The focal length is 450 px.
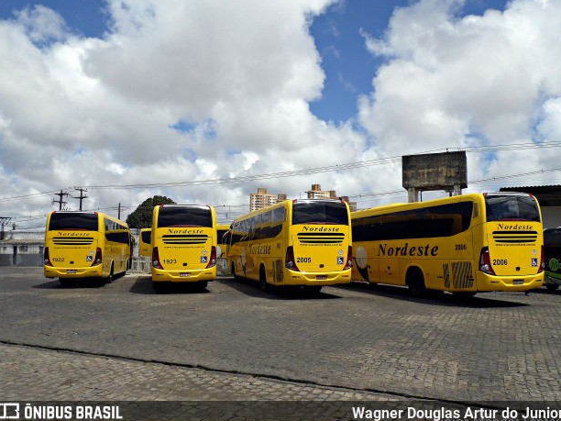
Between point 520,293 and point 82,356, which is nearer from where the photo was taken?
point 82,356

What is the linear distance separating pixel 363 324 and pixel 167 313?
493 centimetres

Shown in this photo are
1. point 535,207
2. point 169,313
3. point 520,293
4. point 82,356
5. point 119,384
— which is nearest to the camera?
point 119,384

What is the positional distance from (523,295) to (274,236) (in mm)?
9846

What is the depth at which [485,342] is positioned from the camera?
306 inches

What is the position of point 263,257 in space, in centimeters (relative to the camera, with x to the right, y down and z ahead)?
(-65, 181, 1739)

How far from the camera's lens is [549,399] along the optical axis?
195 inches

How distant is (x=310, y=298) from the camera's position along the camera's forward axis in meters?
15.2

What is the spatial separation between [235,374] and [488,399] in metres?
3.03

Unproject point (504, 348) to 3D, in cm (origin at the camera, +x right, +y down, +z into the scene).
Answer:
(361, 223, 729)

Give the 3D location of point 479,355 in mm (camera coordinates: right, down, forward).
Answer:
(3017, 2193, 6847)

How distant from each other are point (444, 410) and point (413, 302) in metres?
9.71

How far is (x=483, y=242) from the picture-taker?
42.2ft

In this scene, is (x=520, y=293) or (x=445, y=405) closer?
(x=445, y=405)

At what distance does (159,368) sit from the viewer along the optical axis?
621 cm

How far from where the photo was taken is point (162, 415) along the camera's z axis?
453 centimetres

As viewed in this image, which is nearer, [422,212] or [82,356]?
[82,356]

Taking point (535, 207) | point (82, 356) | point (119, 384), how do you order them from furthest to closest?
point (535, 207) > point (82, 356) > point (119, 384)

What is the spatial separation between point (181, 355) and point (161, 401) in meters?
1.96

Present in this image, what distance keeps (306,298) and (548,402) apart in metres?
10.5

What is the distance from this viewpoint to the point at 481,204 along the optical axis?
13048 mm

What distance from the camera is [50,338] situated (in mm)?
8179

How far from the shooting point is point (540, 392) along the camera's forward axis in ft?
17.0
